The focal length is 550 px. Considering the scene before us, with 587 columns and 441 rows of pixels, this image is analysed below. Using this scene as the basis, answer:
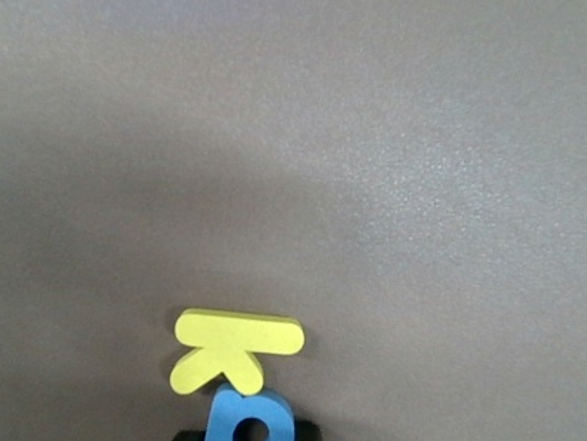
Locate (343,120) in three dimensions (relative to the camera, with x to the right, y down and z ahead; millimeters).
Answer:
(13, -26, 149)

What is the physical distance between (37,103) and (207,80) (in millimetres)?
44

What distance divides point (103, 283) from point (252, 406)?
51mm

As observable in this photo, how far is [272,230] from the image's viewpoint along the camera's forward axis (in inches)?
5.87

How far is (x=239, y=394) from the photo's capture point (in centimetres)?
14.2

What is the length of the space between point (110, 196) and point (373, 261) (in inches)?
2.86

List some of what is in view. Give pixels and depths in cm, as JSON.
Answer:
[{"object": "flat yellow foam letter", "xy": [236, 348], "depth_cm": 14.2}]

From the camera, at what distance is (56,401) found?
147mm

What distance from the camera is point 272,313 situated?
15.0cm

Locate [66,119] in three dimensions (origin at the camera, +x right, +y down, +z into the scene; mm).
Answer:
(-59, -26, 143)

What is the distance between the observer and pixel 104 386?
14.8 centimetres

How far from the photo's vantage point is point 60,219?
0.475ft

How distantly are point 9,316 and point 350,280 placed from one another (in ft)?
0.305

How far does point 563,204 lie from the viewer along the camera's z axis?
0.154 metres

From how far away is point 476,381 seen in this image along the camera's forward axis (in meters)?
0.156
